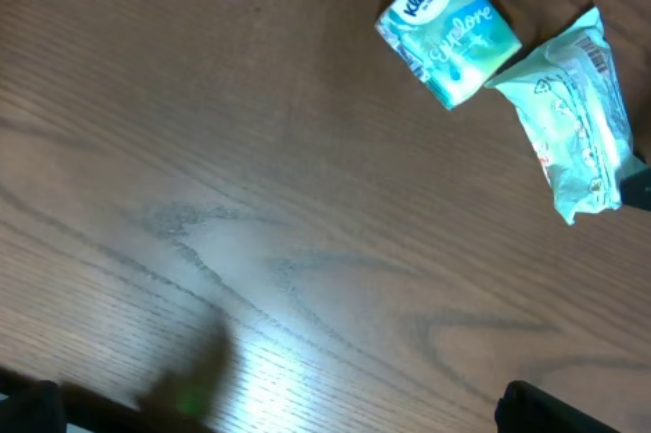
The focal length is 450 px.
### Is the barcode less than 100mm away from the gripper tips or not?
(a) No
(b) Yes
a

### What is the two-direction offset between the gripper axis and the teal packet near (453, 39)?
(a) right: 108mm, down: 68mm
(b) left: 108mm, down: 68mm
(c) right: 108mm, up: 68mm
(d) left: 108mm, up: 68mm
c

### How far away from the viewer does the teal packet near (453, 39) sit?
(a) 269mm
(b) 412mm
(c) 175mm
a

